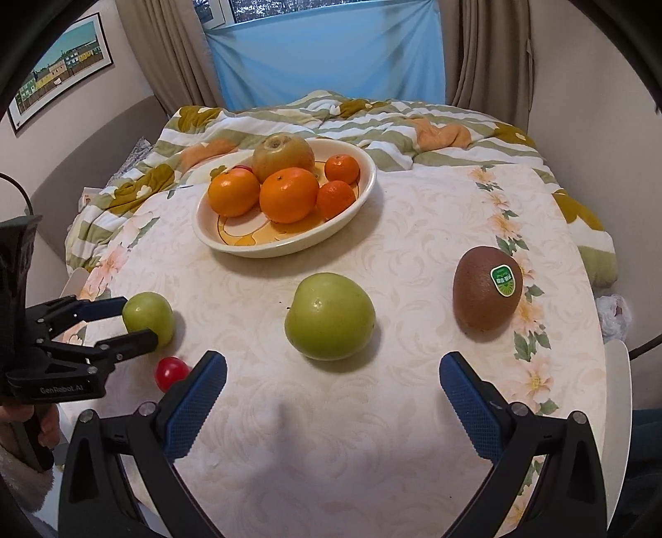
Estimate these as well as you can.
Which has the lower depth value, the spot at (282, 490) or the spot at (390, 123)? spot at (282, 490)
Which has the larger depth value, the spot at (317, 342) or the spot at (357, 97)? spot at (357, 97)
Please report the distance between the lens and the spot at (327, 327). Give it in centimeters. 13.7
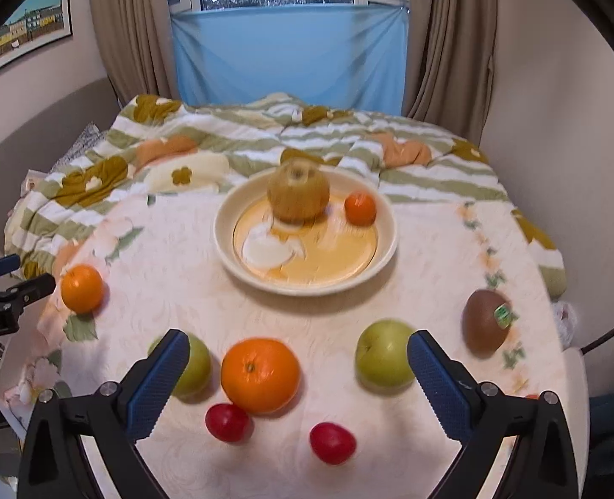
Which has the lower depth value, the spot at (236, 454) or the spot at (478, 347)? spot at (236, 454)
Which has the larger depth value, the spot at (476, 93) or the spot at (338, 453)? spot at (476, 93)
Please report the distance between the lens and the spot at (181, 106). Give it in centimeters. 84.4
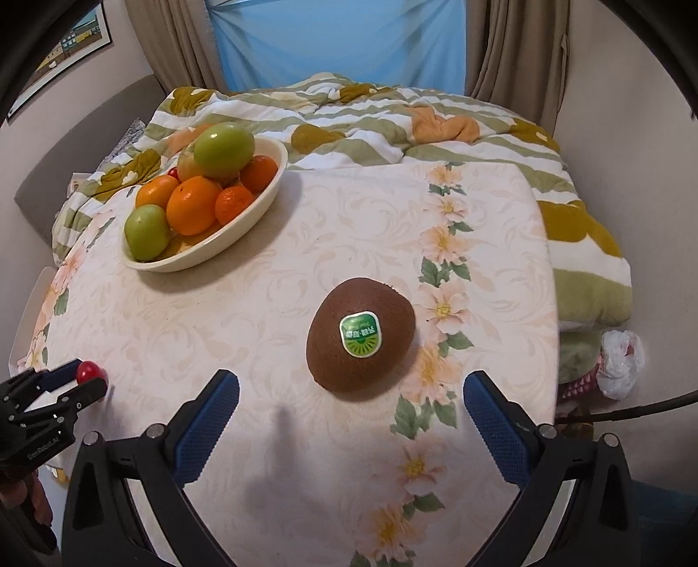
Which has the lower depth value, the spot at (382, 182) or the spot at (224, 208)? spot at (224, 208)
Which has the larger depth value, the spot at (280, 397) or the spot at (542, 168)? spot at (542, 168)
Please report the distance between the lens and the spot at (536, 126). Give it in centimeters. 65.5
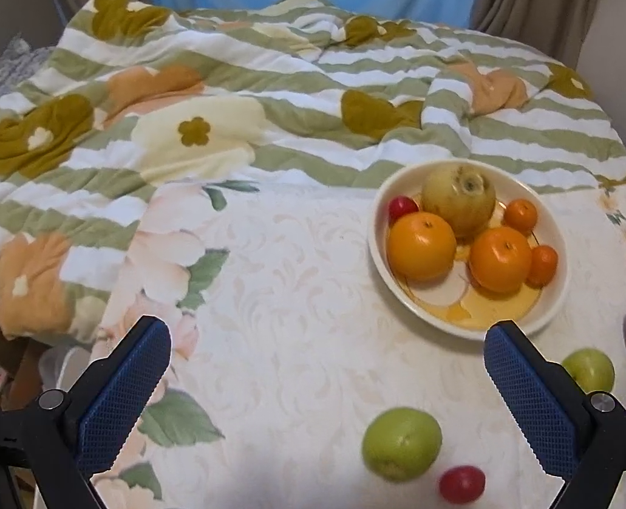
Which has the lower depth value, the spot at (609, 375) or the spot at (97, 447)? spot at (97, 447)
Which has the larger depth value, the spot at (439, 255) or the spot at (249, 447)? spot at (439, 255)
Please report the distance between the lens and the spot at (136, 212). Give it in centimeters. 61.6
